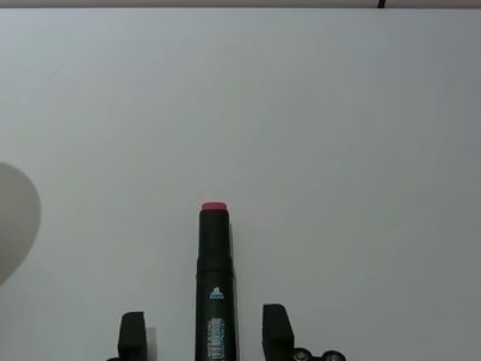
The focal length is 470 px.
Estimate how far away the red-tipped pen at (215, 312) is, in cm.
18.1
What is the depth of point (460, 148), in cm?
24.3
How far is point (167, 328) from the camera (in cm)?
19.5
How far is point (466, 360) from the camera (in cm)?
17.9
